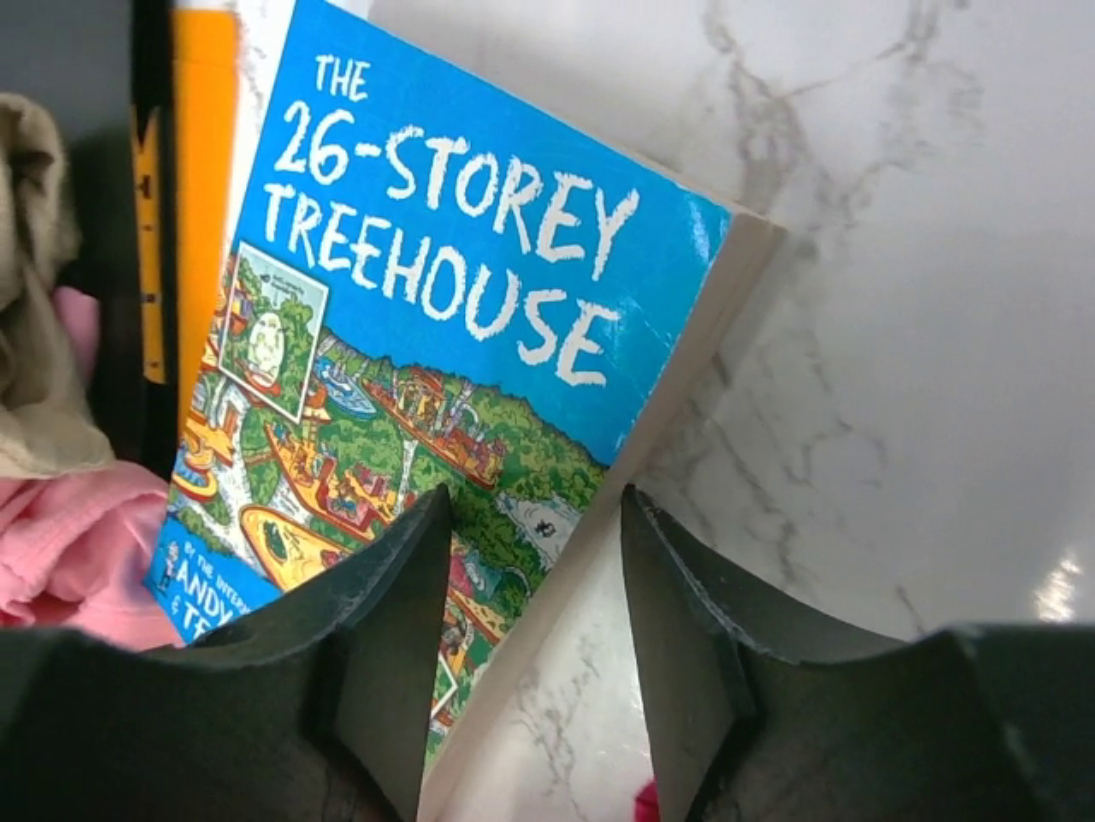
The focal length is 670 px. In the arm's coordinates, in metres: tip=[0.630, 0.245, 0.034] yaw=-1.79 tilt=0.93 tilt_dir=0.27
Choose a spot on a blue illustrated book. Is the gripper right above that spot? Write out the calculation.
Blue illustrated book: pixel (473, 300)
Where the gripper would land: (535, 506)
Gap right in the picture ≈ -0.009 m
Gap up in the picture ≈ 0.045 m
Picture right, in the arm's axes = (cos(yaw), sin(yaw)) = (cos(-1.79), sin(-1.79)) = (-0.217, -0.976)
Picture up, in the arm's axes = (-sin(yaw), cos(yaw)) = (0.976, -0.217)
Move = gap right × picture right + gap up × picture up = -0.009 × (-0.217, -0.976) + 0.045 × (0.976, -0.217) = (0.046, -0.001) m
New position = tip + move = (0.630, 0.245) + (0.046, -0.001) = (0.676, 0.244) m
Length of the move = √(0.046² + (-0.001)²) = 0.046 m
Lined up (within 0.02 m)? 0.046 ≥ 0.02, so no
